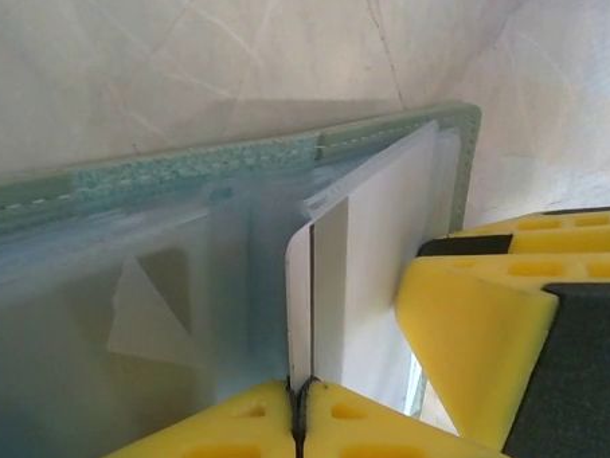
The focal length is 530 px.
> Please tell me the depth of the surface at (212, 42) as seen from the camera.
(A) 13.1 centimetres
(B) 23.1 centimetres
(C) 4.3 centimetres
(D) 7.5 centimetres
(D)
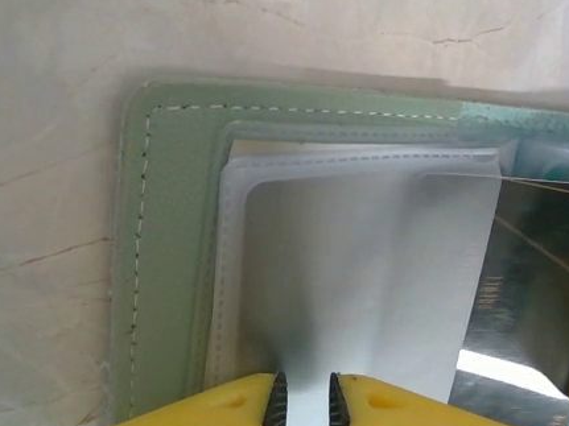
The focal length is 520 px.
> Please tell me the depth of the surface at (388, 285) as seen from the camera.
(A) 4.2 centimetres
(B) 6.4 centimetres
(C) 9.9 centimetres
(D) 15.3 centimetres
(C)
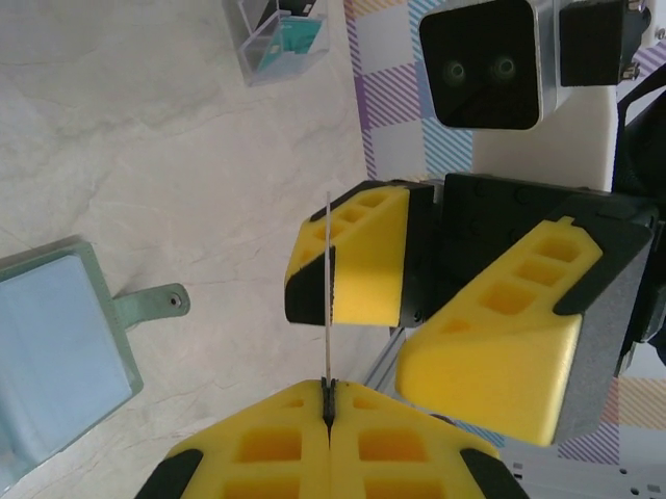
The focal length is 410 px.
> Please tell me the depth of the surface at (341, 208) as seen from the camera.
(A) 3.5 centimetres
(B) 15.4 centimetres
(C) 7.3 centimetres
(B)
